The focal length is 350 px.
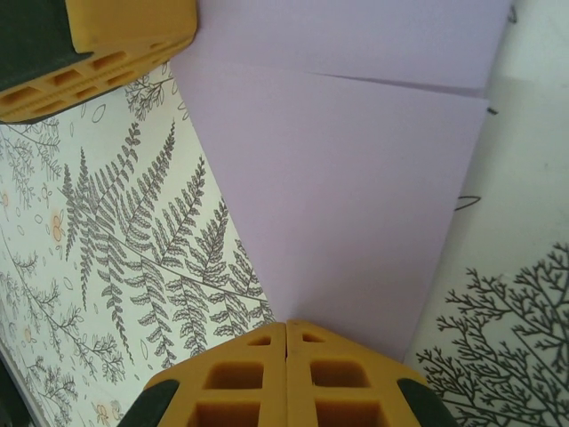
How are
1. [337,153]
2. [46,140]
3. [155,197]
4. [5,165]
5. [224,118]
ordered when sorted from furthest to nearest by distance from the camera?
1. [5,165]
2. [46,140]
3. [155,197]
4. [224,118]
5. [337,153]

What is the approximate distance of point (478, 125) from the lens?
0.064 m

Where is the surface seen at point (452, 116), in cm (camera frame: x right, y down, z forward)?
(3.2, -1.8, 6.6)

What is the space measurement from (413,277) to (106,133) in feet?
0.431

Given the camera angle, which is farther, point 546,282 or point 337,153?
point 337,153

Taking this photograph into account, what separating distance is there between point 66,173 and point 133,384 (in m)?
0.104

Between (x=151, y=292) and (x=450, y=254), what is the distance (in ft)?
0.358

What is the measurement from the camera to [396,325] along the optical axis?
77 millimetres

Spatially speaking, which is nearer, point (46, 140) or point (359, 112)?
point (359, 112)

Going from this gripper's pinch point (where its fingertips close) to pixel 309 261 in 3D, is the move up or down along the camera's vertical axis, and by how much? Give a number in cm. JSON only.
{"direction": "up", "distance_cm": 2.2}

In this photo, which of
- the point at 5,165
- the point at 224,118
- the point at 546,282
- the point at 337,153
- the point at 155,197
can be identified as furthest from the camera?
the point at 5,165

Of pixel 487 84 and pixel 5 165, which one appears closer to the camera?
pixel 487 84

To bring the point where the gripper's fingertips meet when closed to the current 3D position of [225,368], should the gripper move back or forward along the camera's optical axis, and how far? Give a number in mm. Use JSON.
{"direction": "back", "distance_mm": 21}

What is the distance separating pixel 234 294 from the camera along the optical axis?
0.107m

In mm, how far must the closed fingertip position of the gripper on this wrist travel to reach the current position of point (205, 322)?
36

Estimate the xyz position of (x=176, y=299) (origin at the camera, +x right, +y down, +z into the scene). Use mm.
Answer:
(-39, 31, 126)

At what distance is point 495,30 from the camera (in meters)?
0.061

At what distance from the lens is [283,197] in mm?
92

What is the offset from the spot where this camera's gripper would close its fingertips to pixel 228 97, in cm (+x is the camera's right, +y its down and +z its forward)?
(-1.7, -6.7, 0.7)

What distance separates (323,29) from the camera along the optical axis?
0.265 ft

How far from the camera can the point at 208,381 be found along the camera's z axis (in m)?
0.067

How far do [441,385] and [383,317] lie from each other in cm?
1.8

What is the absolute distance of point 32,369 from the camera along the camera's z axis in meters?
0.228

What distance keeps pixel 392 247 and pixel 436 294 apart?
0.042 ft

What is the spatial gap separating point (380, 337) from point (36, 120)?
0.127 m

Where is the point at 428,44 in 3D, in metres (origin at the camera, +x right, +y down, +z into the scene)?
(0.028, -0.033, 0.068)

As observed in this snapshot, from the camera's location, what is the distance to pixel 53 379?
20.7cm
